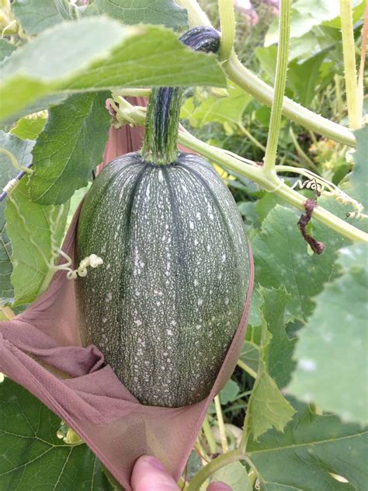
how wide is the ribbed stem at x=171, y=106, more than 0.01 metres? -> yes
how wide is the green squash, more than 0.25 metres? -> no
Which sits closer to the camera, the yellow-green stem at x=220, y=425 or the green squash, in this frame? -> green squash
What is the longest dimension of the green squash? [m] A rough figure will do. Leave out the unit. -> 0.29
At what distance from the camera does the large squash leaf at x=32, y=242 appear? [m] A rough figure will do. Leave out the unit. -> 0.62
